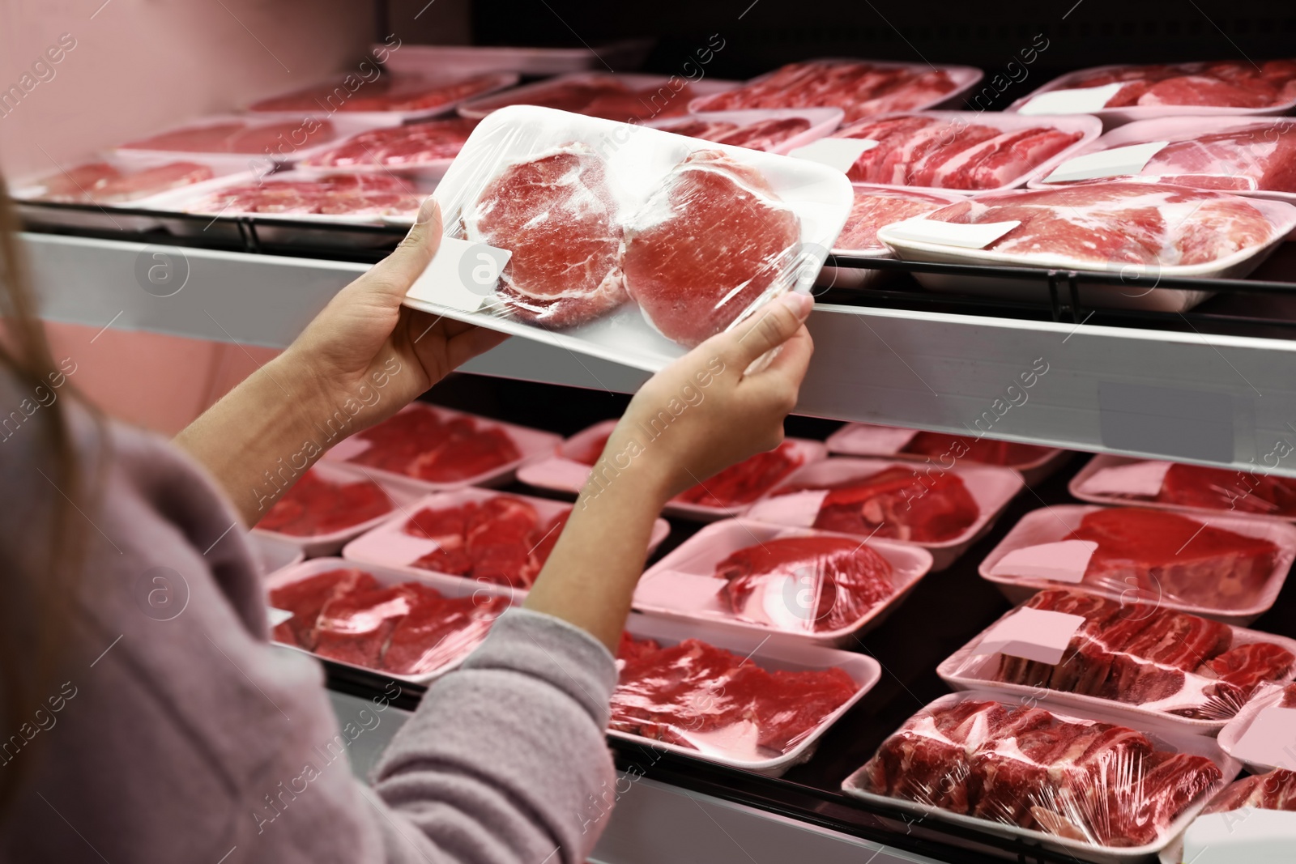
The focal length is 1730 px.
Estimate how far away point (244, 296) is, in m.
1.185
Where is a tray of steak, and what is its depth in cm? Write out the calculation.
Pixel: (892, 503)
Endpoints: (752, 505), (1006, 505)
Size in the image = 1006 − 752 = 254 px
Actual size ≈ 20.1 cm
Distance from the camera = focal length × actual size ÷ size in the image = 1730 × 20.1 ÷ 254 = 136.9 cm
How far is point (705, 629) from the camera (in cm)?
126.4
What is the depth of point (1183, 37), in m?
1.316
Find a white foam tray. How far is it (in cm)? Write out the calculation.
Pixel: (758, 534)
Endpoints: (645, 572), (917, 583)
Size in the image = √((917 − 645)² + (583 − 572)²) = 272 px
Actual size ≈ 20.8 cm
Distance from the camera = focal length × actual size ÷ size in the image = 1730 × 20.8 ÷ 272 = 132.3 cm
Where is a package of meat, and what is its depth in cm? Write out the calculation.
Pixel: (624, 233)
Endpoints: (449, 233), (837, 229)
Size in the image = √((837 − 449)² + (233 − 229)²) = 388 px
Actual size ≈ 23.2 cm
Distance from the camera = focal length × actual size ÷ size in the image = 1730 × 23.2 ÷ 388 = 103.4 cm
